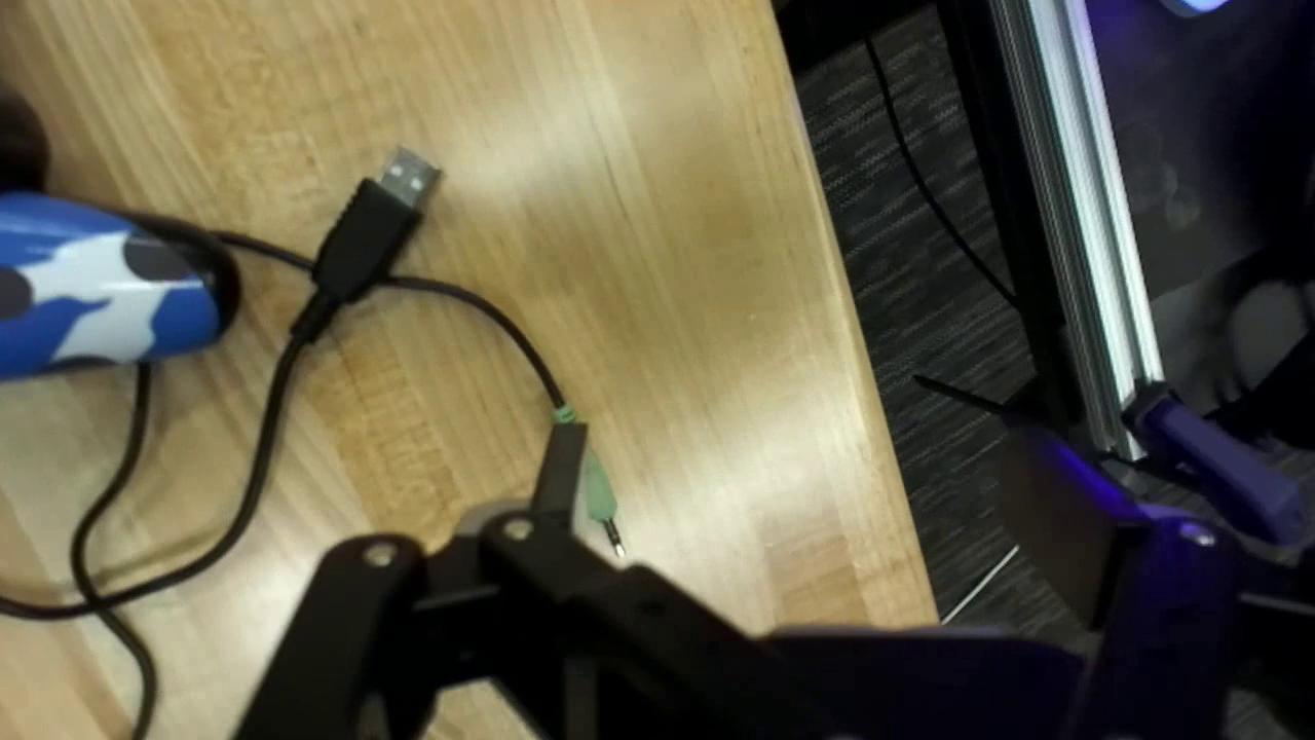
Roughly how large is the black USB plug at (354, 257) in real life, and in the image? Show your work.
Actual size ~ 5.6 cm
Edge pixels: (302, 340), (419, 158)
Size in pixels = sqrt((419 - 302)**2 + (340 - 158)**2) = 216 px
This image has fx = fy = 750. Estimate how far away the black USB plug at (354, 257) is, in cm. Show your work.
Depth = focal length * actual size / size in pixels = 750 * 5.6 / 216 = 19.4 cm
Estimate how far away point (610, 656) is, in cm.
8.6
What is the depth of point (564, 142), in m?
0.209
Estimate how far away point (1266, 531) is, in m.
0.319
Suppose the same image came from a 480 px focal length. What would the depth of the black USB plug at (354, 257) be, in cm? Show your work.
Depth = focal length * actual size / size in pixels = 480 * 5.6 / 216 = 12.4 cm
